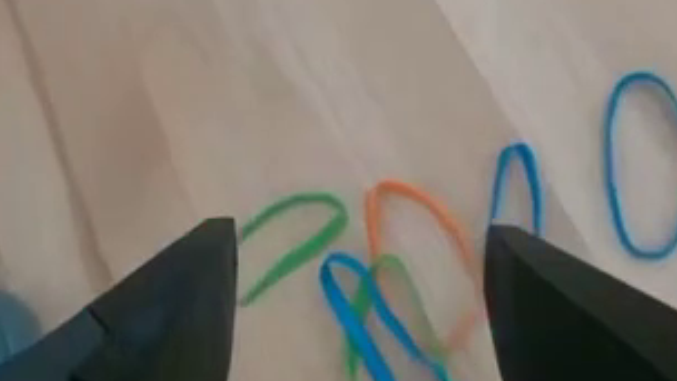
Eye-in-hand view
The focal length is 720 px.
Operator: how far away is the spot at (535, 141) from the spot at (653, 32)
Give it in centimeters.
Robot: The Euclidean distance from the spot at (653, 32) to the spot at (535, 141) measures 7.0 cm.
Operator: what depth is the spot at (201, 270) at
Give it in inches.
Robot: The z-distance from the camera to the spot at (201, 270) is 3.3 in.
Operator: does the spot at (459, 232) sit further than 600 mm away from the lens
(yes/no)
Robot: No
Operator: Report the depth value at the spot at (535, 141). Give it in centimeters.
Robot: The range from the camera to the spot at (535, 141) is 30.6 cm.
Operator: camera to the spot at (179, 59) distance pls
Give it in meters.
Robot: The spot at (179, 59) has a depth from the camera of 0.340 m.
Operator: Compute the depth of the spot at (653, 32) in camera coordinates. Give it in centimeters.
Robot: The spot at (653, 32) sits 30.9 cm from the camera.
